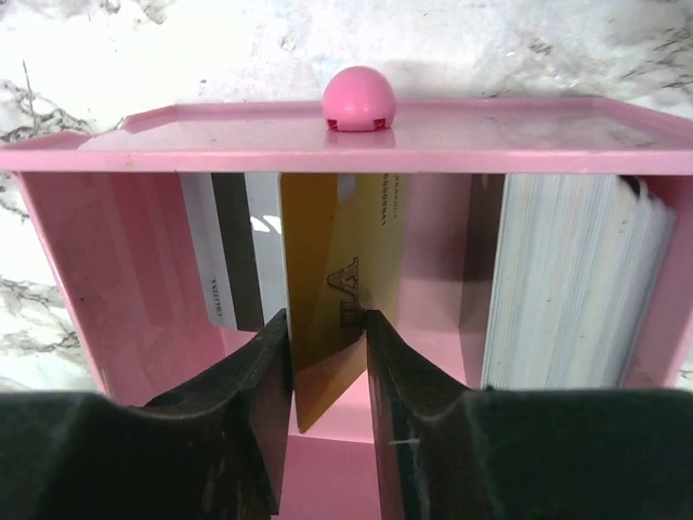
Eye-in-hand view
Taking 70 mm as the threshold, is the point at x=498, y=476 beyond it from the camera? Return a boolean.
False

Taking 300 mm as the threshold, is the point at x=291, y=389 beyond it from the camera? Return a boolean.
False

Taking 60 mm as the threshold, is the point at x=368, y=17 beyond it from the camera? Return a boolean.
True

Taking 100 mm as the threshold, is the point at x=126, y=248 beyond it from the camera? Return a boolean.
True

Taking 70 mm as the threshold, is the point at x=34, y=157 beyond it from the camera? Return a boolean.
True

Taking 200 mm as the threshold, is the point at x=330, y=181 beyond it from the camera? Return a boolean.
False

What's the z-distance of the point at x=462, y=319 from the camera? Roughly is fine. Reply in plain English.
The picture puts the point at x=462, y=319 at a depth of 162 mm.

